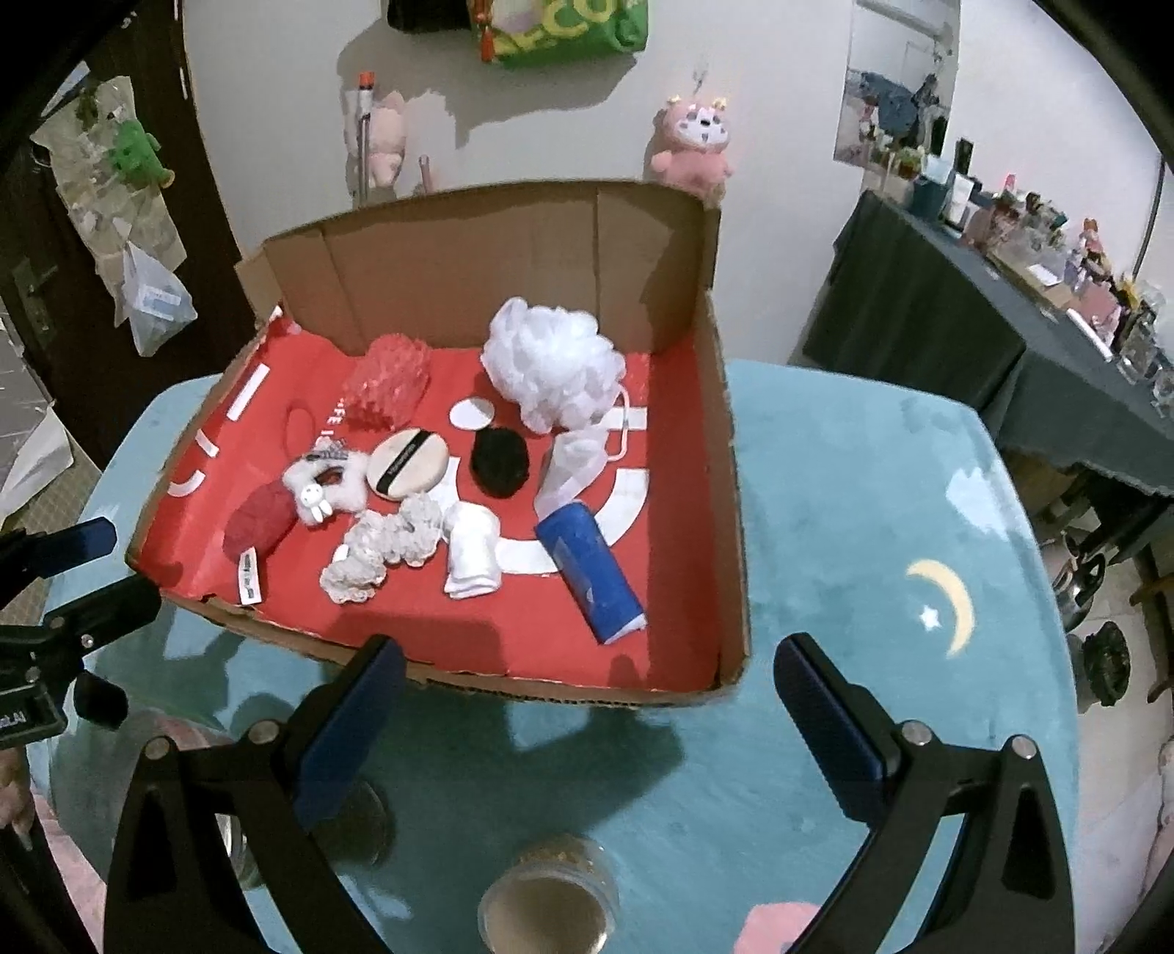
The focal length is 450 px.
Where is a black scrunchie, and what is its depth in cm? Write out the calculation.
Position in the image: (499, 461)
Edge pixels: (497, 498), (502, 426)
Span in the image = √((502 − 497)² + (498 − 426)²) = 72 px
Real span ≈ 4.1 cm
Distance from the camera = focal length × real span / span in the image = 450 × 4.1 / 72 = 25.6 cm
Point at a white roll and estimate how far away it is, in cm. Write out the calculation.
Position in the image: (473, 561)
Edge pixels: (472, 597), (473, 504)
Span in the image = √((473 − 472)² + (597 − 504)²) = 93 px
Real span ≈ 4.9 cm
Distance from the camera = focal length × real span / span in the image = 450 × 4.9 / 93 = 23.7 cm
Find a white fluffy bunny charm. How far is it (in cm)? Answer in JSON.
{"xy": [322, 487], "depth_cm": 24.0}
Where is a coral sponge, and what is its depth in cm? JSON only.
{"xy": [388, 378], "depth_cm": 26.4}
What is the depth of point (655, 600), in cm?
22.2
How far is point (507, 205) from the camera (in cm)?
24.4
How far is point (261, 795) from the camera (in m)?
0.045
